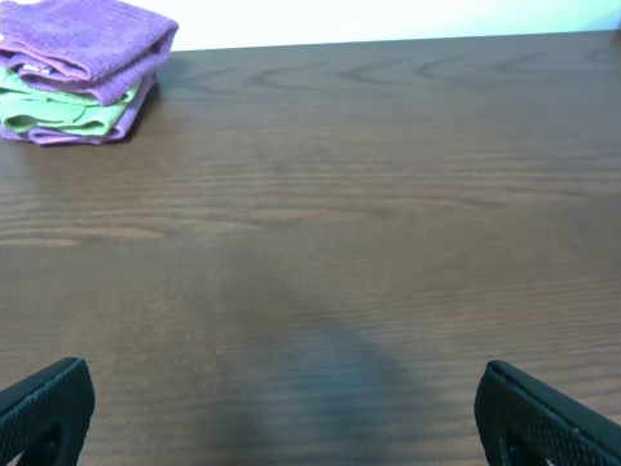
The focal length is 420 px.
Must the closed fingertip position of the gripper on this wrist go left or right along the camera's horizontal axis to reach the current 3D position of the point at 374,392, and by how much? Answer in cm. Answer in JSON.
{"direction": "right", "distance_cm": 4.3}

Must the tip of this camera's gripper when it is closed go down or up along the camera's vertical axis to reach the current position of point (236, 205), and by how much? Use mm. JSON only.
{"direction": "up", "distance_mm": 56}

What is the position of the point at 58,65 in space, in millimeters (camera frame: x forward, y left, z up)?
(336, 211, 141)

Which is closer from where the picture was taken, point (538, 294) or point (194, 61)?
point (538, 294)

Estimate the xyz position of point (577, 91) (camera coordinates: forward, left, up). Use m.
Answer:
(0.506, -0.309, 0.165)

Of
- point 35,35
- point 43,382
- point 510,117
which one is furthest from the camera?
point 510,117

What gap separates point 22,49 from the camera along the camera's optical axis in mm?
333

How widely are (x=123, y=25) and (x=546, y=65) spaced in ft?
1.677

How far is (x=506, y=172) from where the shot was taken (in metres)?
0.387

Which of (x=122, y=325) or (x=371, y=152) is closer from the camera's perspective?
(x=122, y=325)

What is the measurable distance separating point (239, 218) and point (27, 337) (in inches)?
6.42

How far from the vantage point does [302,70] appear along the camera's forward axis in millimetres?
516

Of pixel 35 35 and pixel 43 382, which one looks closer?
pixel 43 382

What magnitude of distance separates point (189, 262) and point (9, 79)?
242 mm

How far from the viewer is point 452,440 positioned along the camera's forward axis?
22.0 cm

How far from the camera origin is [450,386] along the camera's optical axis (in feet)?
0.791

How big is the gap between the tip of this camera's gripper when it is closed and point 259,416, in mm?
143

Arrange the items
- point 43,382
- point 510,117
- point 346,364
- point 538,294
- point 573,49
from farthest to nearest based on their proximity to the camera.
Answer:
1. point 573,49
2. point 510,117
3. point 538,294
4. point 346,364
5. point 43,382

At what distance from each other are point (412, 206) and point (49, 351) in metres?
0.277

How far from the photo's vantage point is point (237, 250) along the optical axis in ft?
0.997

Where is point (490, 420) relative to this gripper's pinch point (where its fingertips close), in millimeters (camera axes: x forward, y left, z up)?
(-2, -46, -6)

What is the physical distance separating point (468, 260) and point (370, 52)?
1.201 feet

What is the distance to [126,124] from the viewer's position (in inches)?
15.04

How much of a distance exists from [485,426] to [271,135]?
356mm

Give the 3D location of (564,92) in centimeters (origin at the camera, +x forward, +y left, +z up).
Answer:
(50.3, -29.2, 16.2)

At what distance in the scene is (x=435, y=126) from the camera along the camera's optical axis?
0.437m

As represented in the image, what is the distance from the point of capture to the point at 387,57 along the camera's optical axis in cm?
55.3
